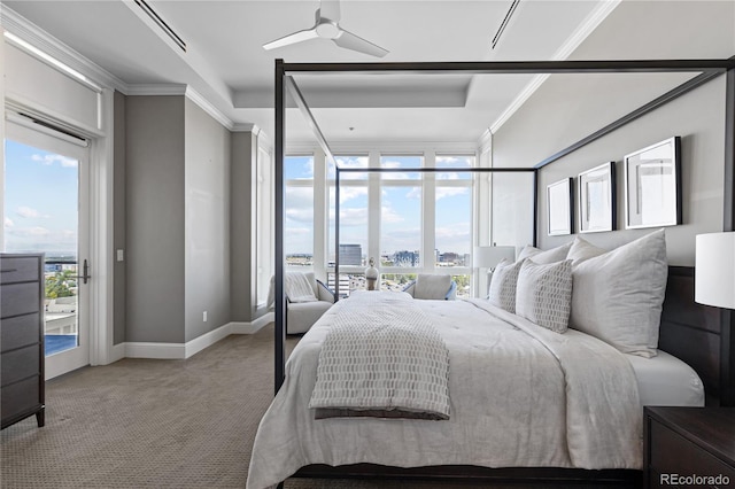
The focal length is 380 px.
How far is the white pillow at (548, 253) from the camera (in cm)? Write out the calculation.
Edges: (518, 256), (568, 251)
Physical size ≈ 36.8 cm
Apparent size = √((568 - 518)² + (256 - 251)²) = 50 px
Distance from the camera = focal length × physical size / apparent size = 380 × 36.8 / 50 = 279.7 cm
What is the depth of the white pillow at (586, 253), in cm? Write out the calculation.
Edges: (575, 237), (605, 252)
Physical size ≈ 21.1 cm
Apparent size = √((605 - 575)² + (252 - 237)²) = 34 px
Distance from the camera = focal length × physical size / apparent size = 380 × 21.1 / 34 = 235.8 cm
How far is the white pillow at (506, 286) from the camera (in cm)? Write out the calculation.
Edges: (522, 259), (512, 313)
Physical size ≈ 40.6 cm
Apparent size = √((522 - 512)² + (313 - 259)²) = 55 px
Distance from the camera = focal length × physical size / apparent size = 380 × 40.6 / 55 = 280.5 cm
